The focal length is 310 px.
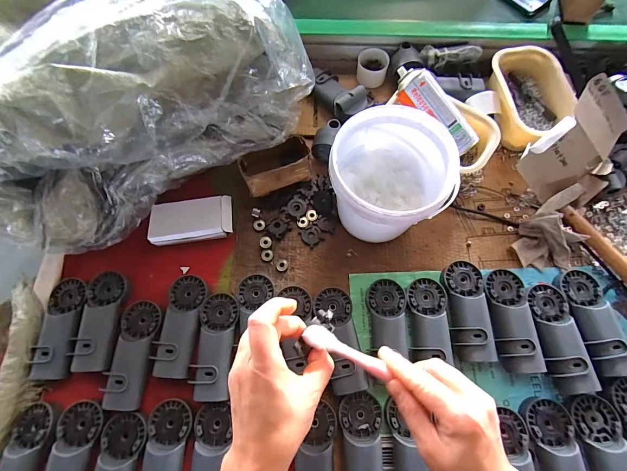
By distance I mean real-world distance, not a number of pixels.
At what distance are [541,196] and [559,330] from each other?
24.4 cm

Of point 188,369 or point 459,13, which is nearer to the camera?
point 188,369

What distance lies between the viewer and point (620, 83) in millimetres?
585

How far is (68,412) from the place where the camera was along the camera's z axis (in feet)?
1.56

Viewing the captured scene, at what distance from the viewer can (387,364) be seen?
0.28 meters

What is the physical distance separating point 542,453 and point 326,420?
1.002ft

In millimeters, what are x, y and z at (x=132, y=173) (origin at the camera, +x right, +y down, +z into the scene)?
(-301, -103, 518)

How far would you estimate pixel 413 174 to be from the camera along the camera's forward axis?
54.5 centimetres

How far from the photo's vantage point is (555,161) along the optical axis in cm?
55.9

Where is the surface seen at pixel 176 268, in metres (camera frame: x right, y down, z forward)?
(-0.255, 0.062, 0.576)

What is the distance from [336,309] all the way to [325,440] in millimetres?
189

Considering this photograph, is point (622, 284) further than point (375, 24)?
No

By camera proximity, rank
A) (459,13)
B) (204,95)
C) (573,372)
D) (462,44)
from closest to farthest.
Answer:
(204,95) < (573,372) < (462,44) < (459,13)

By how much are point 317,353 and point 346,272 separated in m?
0.29

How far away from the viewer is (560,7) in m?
0.64

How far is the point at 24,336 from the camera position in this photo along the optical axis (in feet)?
1.66

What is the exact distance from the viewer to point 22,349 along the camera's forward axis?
0.50 m

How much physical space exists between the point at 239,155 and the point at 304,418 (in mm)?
466

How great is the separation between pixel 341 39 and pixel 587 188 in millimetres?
560

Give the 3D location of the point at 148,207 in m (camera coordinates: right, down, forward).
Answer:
(-0.306, -0.053, 0.579)

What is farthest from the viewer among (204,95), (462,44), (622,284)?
(462,44)

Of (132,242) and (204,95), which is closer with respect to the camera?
(204,95)

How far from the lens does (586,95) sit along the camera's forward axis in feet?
1.76
